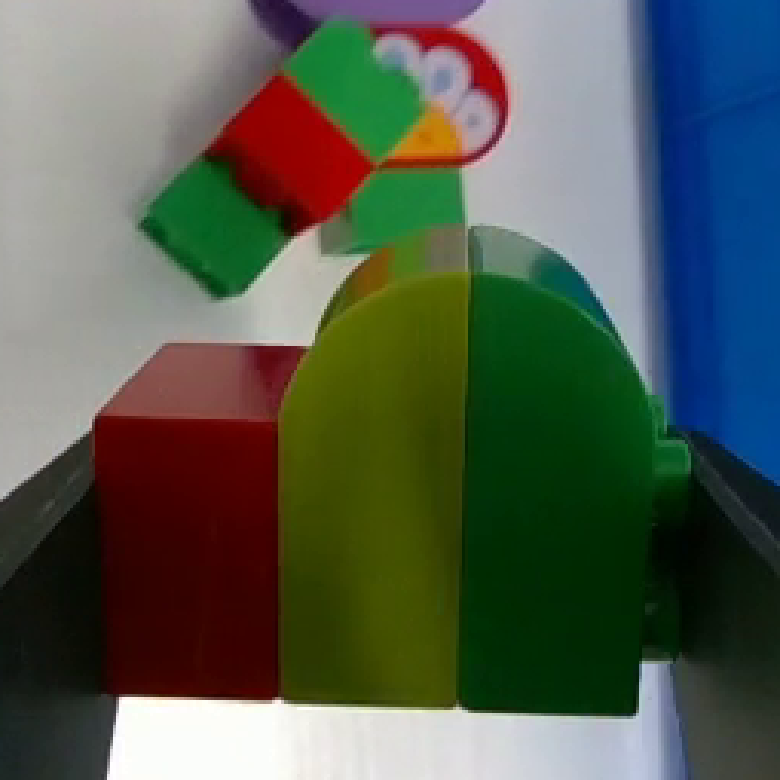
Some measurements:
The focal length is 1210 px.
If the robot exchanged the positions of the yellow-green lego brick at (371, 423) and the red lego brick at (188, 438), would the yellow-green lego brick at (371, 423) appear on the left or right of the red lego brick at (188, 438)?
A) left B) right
A) left
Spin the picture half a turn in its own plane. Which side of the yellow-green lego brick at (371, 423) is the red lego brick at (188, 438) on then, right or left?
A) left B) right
B) right
